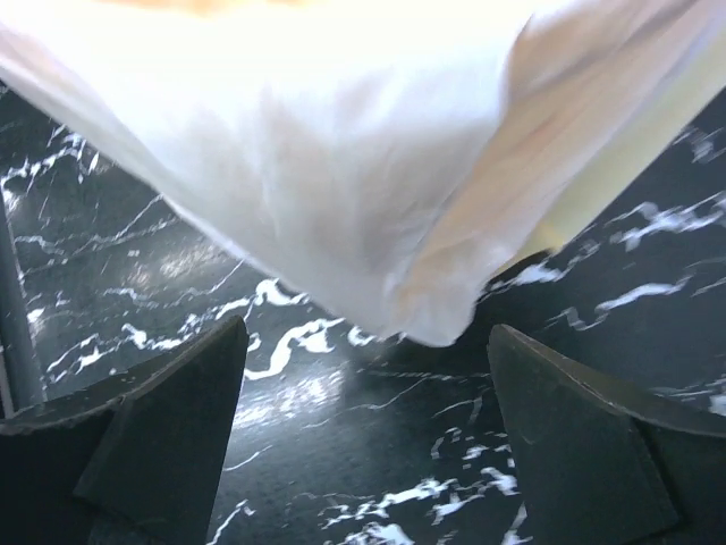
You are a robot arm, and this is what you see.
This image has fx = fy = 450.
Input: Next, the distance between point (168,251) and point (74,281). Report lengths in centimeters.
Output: ~8 cm
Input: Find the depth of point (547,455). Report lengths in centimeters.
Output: The camera is 10 cm from point (547,455).
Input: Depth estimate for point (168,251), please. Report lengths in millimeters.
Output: Depth: 327 mm.
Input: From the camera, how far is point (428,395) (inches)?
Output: Point (428,395) sits about 12 in away.
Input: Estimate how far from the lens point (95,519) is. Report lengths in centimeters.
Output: Its depth is about 7 cm.
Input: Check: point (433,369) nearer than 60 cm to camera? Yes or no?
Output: Yes.
